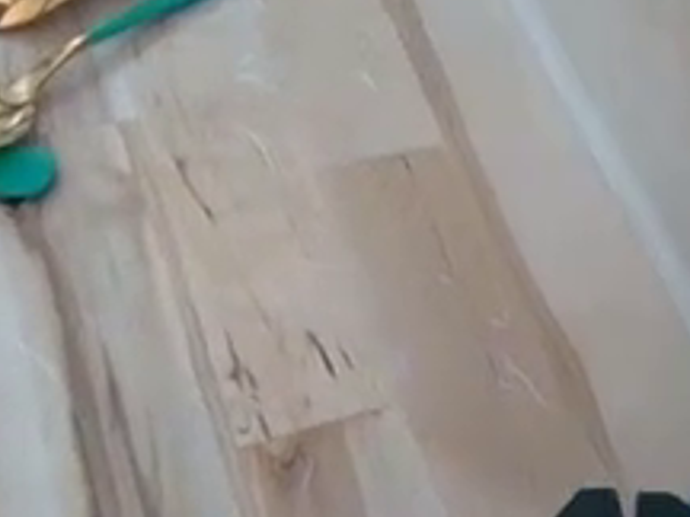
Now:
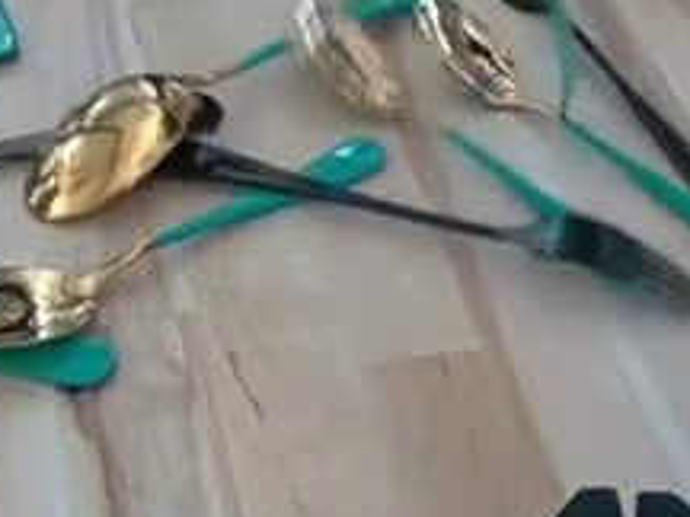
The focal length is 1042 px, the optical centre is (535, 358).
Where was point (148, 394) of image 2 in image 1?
[93, 204]
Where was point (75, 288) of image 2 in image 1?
[9, 96]
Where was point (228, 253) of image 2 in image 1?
[166, 51]
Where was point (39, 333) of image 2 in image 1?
out of view
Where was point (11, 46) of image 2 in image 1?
out of view
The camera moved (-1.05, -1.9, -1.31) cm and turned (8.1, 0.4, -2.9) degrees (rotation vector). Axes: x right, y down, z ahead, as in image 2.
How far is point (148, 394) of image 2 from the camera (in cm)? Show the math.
Same point in image 1: (93, 204)
Lens distortion: small
With the camera's turn undone = (93, 204) rotated by (-8.1, -0.4, 2.9) degrees = (94, 330)
Parallax in y = 330 - 394 = -64 px
Pixels from centre = 330 - 358 = -28 px
Depth = (focal length * move down - pixels from centre * move ahead) / parallax = (1042 * (-1.9) - (-28) * (-1.31)) / (-64) = (-1979.8 - 36.68) / (-64) = -2016.48 / (-64) = 31.5 cm
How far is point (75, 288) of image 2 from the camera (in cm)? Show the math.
Same point in image 1: (9, 96)
Lens distortion: small
With the camera's turn undone = (9, 96) rotated by (-8.1, -0.4, 2.9) degrees = (24, 222)
Parallax in y = 222 - 288 = -66 px
Pixels from centre = 222 - 358 = -136 px
Depth = (focal length * move down - pixels from centre * move ahead) / parallax = (1042 * (-1.9) - (-136) * (-1.31)) / (-66) = (-1979.8 - 178.16) / (-66) = -2157.96 / (-66) = 32.7 cm
